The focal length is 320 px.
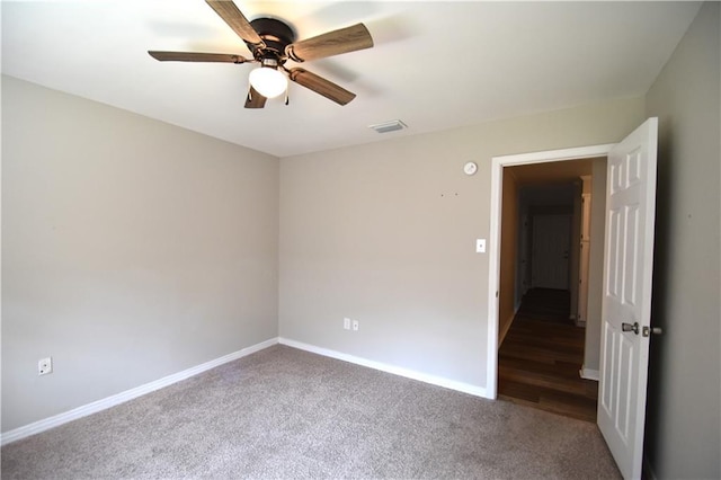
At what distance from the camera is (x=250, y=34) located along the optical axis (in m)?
1.36

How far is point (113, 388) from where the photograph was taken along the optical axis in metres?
2.57

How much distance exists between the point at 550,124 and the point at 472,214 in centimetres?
90

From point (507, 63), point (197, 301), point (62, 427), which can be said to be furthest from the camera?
point (197, 301)

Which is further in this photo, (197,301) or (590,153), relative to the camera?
(197,301)

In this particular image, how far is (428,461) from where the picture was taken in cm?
198

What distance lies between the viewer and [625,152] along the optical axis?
6.39 feet

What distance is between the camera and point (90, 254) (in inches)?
95.6

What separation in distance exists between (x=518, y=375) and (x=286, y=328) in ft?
8.76

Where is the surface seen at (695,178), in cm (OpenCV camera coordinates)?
(152, -28, 144)

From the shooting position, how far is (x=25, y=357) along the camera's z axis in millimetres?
2145

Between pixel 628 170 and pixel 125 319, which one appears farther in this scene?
pixel 125 319

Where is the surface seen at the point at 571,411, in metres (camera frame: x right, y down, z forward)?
(1.68, 1.37, 2.53)

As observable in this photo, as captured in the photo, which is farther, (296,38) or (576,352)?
(576,352)

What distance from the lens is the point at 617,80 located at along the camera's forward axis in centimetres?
200

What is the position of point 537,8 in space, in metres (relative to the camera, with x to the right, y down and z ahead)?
(0.77, -1.01, 1.39)

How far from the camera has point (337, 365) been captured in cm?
341

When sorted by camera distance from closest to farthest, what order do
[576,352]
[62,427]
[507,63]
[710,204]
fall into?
1. [710,204]
2. [507,63]
3. [62,427]
4. [576,352]

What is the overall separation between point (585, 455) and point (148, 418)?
304cm

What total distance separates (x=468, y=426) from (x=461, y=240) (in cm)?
147

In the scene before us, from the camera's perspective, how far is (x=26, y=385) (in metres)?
2.16

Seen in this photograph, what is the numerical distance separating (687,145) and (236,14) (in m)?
2.09

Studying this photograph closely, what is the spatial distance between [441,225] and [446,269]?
16.2 inches
